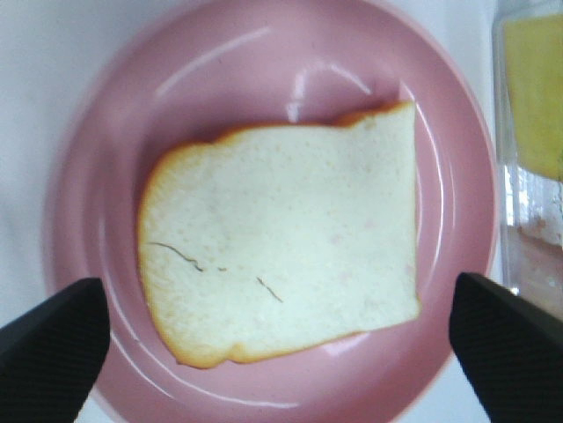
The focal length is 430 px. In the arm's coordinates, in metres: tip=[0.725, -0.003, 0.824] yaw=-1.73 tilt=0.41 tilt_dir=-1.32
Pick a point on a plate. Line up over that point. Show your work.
Plate: at (215, 66)
Where the gripper would land: (221, 242)
Gap right in the picture ≈ 0.004 m
Gap up in the picture ≈ 0.070 m
Picture right, in the arm's axes = (cos(yaw), sin(yaw)) = (cos(-1.73), sin(-1.73)) = (-0.159, -0.987)
Picture up, in the arm's axes = (-sin(yaw), cos(yaw)) = (0.987, -0.159)
Move = gap right × picture right + gap up × picture up = 0.004 × (-0.159, -0.987) + 0.070 × (0.987, -0.159) = (0.068, -0.015) m
Target = tip + move = (0.725, -0.003) + (0.068, -0.015) = (0.793, -0.018) m
Length of the move = √(0.068² + (-0.015)²) = 0.070 m
Lined up to begin with (within 0.02 m)? 0.070 ≥ 0.02, so no
